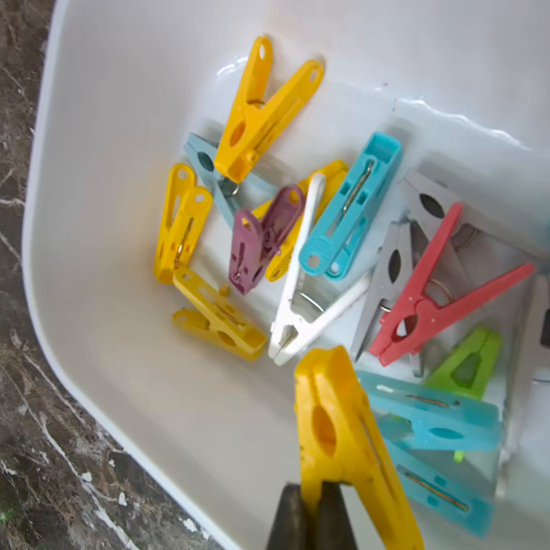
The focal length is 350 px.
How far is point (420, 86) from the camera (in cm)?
12.4
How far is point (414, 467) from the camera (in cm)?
13.0
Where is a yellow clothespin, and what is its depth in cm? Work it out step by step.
Location: (341, 446)
Edges: (301, 491), (389, 457)
Span in the image = sqrt((389 - 301)^2 + (491 - 457)^2) = 94 px
Physical span ≈ 2.3 cm
Depth = focal length * physical span / span in the image = 350 * 2.3 / 94 = 8.6 cm
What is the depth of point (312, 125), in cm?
14.8
